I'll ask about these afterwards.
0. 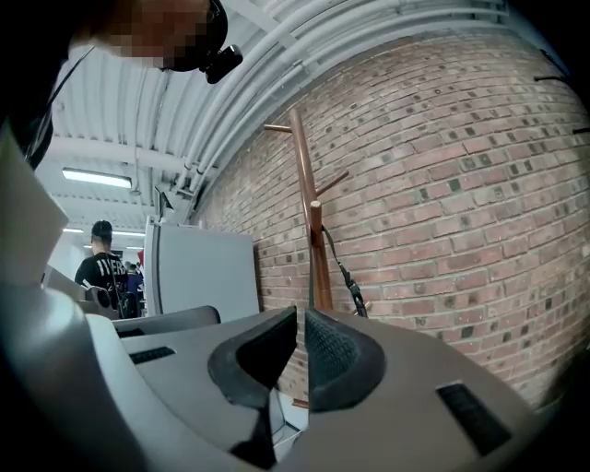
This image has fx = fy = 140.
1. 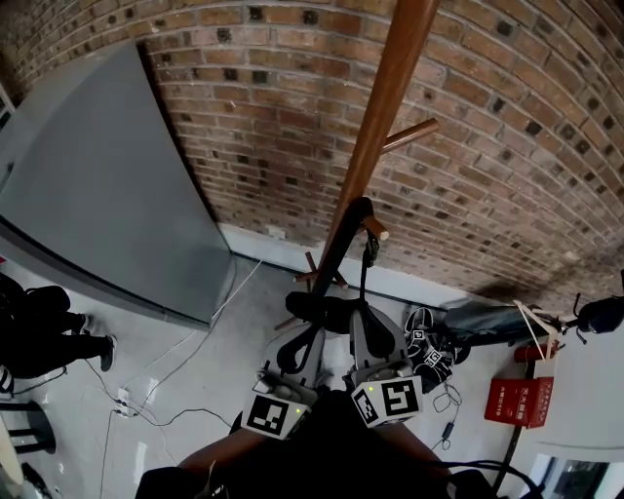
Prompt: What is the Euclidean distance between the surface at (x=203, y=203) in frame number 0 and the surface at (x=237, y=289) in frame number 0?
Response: 207 cm

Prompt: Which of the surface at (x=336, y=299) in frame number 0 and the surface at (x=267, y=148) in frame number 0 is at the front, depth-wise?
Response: the surface at (x=336, y=299) in frame number 0

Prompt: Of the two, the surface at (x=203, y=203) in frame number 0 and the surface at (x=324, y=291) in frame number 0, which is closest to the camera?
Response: the surface at (x=324, y=291) in frame number 0

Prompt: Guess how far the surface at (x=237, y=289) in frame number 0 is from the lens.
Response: 66 cm

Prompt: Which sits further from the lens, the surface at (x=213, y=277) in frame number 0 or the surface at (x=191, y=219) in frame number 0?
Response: the surface at (x=191, y=219) in frame number 0

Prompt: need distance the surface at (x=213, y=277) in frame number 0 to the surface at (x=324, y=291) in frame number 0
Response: 57 cm

